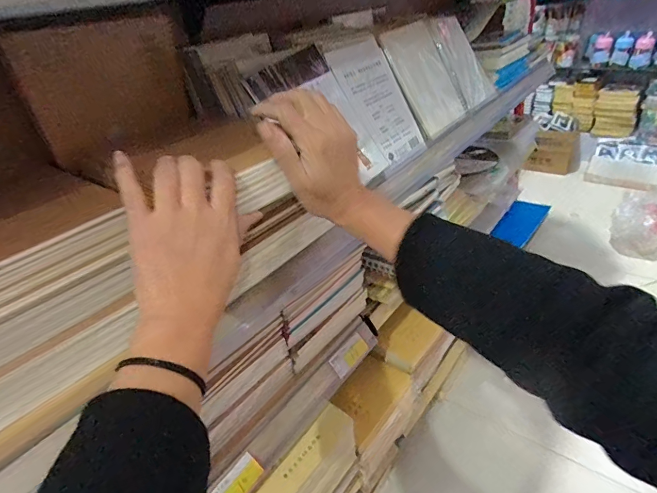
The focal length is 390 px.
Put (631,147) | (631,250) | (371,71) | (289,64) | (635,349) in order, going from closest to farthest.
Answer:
1. (635,349)
2. (289,64)
3. (371,71)
4. (631,250)
5. (631,147)

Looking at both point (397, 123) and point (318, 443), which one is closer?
point (318, 443)

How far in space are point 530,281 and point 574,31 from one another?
2.29 meters

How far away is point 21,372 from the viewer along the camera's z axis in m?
0.33

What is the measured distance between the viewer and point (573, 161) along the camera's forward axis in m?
1.99

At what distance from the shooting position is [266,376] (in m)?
0.57

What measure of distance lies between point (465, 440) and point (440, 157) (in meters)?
0.67

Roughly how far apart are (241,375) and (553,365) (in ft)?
1.25

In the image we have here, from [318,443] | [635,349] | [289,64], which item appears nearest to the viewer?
[635,349]

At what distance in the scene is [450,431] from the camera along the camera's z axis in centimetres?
93.9

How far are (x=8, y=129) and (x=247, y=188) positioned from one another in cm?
48.6

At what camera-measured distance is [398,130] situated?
65.9 cm

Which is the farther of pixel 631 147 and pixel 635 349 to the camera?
pixel 631 147

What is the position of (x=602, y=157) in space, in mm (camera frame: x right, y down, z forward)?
(1347, -438, 1924)

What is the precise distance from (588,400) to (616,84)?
7.479 feet

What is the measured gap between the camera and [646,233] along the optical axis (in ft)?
4.63

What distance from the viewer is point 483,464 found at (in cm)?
89.5

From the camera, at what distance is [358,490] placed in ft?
2.31

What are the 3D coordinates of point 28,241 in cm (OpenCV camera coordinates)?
(-52.5, -0.9, 68.4)

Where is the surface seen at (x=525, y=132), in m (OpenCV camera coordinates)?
(0.666, -0.386, 1.320)

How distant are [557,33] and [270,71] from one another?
6.912 ft

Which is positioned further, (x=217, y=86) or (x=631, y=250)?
(x=631, y=250)

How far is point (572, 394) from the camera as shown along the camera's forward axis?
0.29 metres
